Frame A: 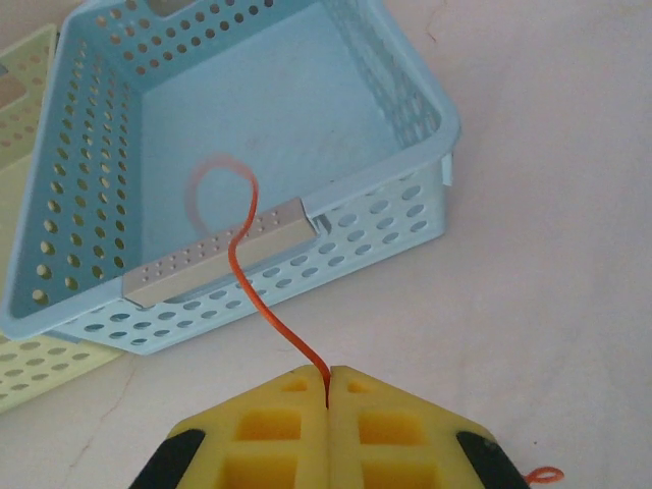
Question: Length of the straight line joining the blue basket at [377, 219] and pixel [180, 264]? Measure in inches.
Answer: 3.3

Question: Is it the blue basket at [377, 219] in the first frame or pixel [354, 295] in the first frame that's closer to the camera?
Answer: blue basket at [377, 219] in the first frame

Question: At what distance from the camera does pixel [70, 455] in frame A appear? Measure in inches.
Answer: 8.9

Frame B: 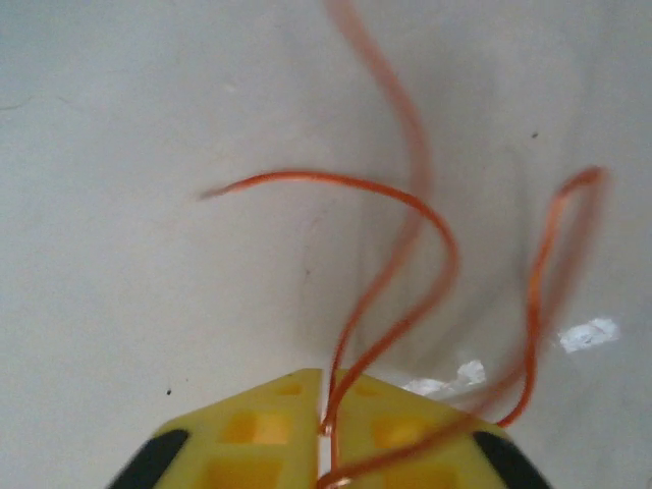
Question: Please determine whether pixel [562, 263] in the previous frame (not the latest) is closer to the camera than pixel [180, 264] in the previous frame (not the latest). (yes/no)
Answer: no

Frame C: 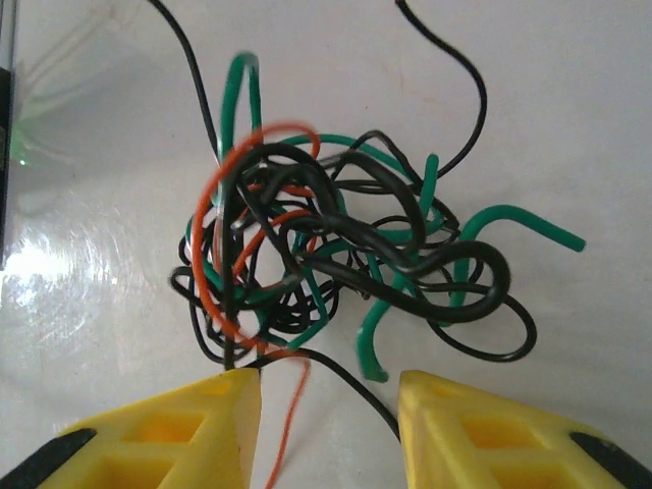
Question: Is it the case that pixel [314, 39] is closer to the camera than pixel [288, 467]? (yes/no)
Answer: no

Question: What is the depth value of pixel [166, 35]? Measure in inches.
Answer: 9.5

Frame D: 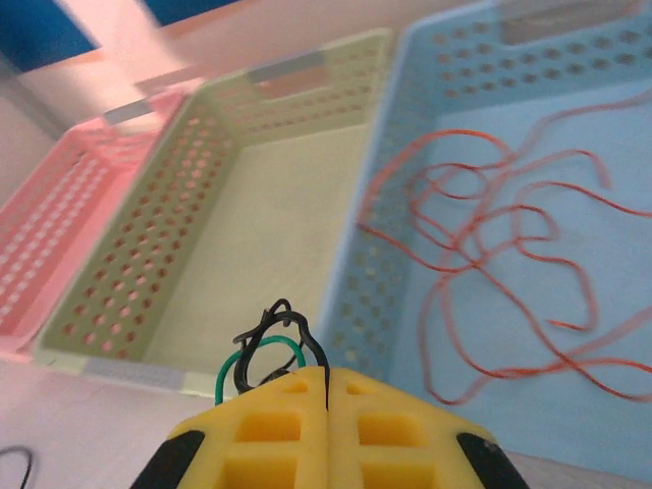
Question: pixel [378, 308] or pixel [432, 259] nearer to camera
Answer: pixel [378, 308]

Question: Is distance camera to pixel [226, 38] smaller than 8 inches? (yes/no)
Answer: no

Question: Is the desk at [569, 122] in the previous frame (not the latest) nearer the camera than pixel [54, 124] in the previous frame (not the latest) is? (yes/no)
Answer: yes

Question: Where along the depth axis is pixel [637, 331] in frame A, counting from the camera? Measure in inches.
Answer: 6.5

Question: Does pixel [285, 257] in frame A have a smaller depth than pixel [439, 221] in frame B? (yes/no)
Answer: no

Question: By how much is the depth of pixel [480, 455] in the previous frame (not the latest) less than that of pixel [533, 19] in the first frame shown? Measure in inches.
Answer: 8.2

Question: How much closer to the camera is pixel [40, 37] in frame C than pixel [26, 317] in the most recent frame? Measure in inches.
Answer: 3.2

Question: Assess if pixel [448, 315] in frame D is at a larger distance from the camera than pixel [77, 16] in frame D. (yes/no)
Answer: no

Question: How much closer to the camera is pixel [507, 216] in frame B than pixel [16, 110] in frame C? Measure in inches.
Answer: 10.3

